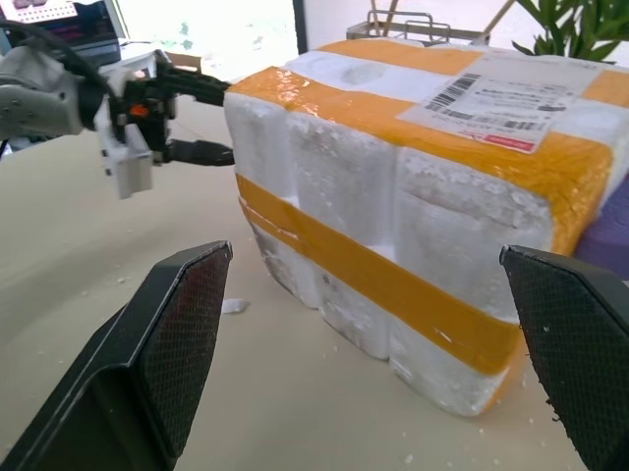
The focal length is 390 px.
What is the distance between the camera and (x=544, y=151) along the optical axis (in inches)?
6.06

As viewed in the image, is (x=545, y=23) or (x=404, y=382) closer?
(x=404, y=382)

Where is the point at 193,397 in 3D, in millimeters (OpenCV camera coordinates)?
(-23, 32, 75)

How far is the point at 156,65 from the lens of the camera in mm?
320

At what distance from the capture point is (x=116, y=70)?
1.067ft

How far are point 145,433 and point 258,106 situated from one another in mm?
218

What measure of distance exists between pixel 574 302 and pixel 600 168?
109mm

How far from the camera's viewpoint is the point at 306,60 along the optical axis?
0.959ft

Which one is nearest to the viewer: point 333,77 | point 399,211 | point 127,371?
point 127,371

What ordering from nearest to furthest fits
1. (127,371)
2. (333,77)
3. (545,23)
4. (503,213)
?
(127,371) < (503,213) < (333,77) < (545,23)

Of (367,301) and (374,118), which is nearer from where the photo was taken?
(374,118)

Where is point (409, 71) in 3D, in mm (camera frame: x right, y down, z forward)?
(64, -106, 247)

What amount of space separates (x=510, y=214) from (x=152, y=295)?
0.437 ft

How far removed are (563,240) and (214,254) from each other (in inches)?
5.42

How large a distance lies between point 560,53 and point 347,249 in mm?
538

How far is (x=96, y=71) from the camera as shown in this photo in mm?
320

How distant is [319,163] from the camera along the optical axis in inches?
8.98

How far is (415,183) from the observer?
177 millimetres

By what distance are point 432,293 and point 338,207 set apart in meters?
0.074

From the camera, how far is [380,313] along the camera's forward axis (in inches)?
10.32

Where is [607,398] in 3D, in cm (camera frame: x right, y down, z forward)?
(4.9, 2.7, 6.3)

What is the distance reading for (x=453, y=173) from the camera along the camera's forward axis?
16.0cm
